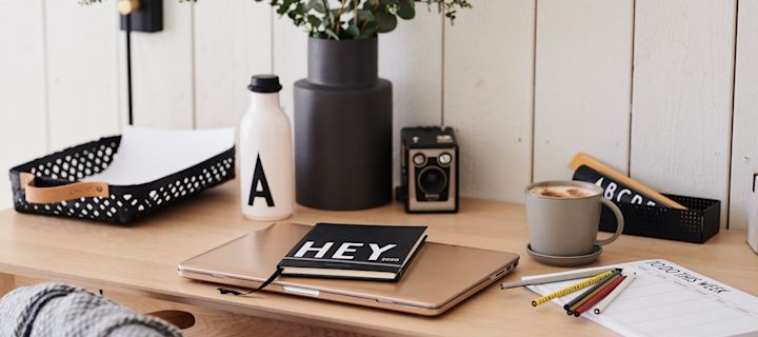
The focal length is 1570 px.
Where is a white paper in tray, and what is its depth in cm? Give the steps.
Pixel: (162, 153)
Endpoints: (83, 179), (234, 134)
Span in pixels = sqrt((234 - 83)^2 + (179 - 134)^2) = 158 px
Physical span ≈ 19.3 cm
Depth = focal length * physical span / span in pixels = 1570 * 19.3 / 158 = 191.8 cm
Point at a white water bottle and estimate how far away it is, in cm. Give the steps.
Pixel: (265, 154)
Endpoints: (263, 75), (267, 220)
Span in pixels = sqrt((267 - 263)^2 + (220 - 75)^2) = 145 px
Physical span ≈ 16.4 cm
Depth = focal length * physical span / span in pixels = 1570 * 16.4 / 145 = 177.6 cm
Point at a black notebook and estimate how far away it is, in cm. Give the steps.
Pixel: (354, 252)
Endpoints: (279, 262), (420, 245)
Span in pixels = sqrt((420 - 279)^2 + (262 - 245)^2) = 142 px
Physical span ≈ 14.4 cm
Depth = focal length * physical span / span in pixels = 1570 * 14.4 / 142 = 159.2 cm
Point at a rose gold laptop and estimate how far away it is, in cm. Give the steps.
Pixel: (406, 296)
Endpoints: (179, 264), (514, 268)
Span in pixels = sqrt((514 - 179)^2 + (268 - 264)^2) = 335 px
Physical span ≈ 33.4 cm
Depth = focal length * physical span / span in pixels = 1570 * 33.4 / 335 = 156.5 cm
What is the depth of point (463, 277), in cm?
154.6
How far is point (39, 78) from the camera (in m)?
2.127
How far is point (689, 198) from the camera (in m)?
1.757
